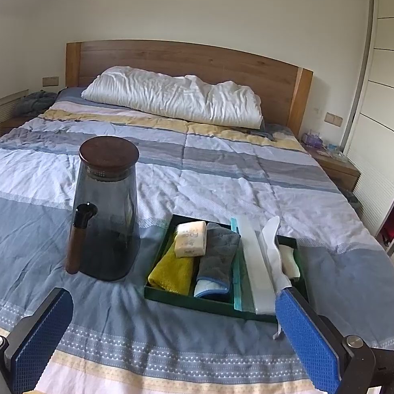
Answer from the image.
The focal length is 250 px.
- open gripper how much for the beige tissue pack at (190, 238) in inches?
- 2 inches
- Between the folded yellow cloth at (172, 271) and the dark green tray at (203, 301), what's the distance in inches?
- 3 inches
- Give the depth of the beige tissue pack at (190, 238) relative to the camera. Measure in inches.
- 18 inches
